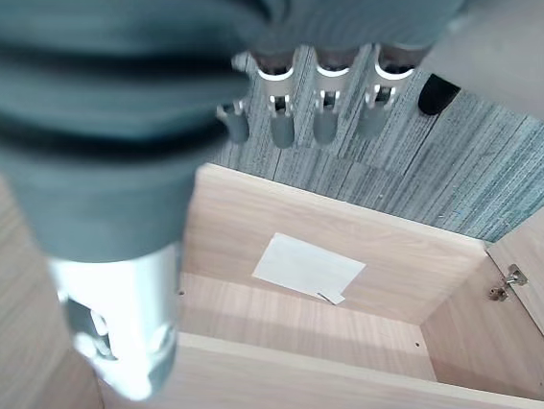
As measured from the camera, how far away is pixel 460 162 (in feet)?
2.33

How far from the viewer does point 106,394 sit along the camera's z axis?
1.350 ft

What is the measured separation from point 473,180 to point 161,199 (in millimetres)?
825

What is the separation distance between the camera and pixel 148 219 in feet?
0.24

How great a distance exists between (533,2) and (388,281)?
616 mm

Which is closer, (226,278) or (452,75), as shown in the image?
(452,75)

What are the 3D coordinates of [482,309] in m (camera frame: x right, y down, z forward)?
(0.415, 0.208, 0.592)

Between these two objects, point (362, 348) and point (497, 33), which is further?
point (362, 348)

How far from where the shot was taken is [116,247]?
0.07 m

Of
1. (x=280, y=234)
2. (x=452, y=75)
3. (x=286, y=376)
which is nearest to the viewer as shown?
(x=452, y=75)

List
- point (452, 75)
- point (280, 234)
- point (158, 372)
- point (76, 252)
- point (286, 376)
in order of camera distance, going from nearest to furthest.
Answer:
point (76, 252) → point (158, 372) → point (452, 75) → point (286, 376) → point (280, 234)

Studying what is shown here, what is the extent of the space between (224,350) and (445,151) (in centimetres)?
64.2

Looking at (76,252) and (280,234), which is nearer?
(76,252)

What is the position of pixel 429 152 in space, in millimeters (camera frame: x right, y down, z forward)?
(359, -118, 707)

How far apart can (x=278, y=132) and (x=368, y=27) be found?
0.334 ft

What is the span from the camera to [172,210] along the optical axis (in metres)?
0.08

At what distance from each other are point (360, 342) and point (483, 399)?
0.986 ft

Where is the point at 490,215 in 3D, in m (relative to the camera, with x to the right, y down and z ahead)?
(0.550, 0.029, 0.770)

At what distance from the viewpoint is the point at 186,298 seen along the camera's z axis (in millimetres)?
630

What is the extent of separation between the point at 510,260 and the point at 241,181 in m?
0.53

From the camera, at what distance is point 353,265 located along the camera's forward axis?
0.62 m

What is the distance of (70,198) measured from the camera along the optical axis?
0.06 metres

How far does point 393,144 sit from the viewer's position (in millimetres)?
708
